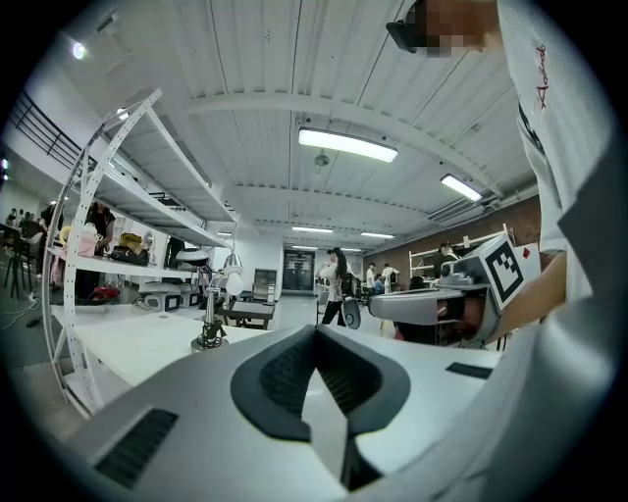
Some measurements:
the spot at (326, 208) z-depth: 3673 mm
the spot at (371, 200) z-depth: 3166 mm
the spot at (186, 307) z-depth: 1202 mm
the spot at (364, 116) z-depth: 1203 mm
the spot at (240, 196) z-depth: 3176 mm
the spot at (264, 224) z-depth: 4650 mm
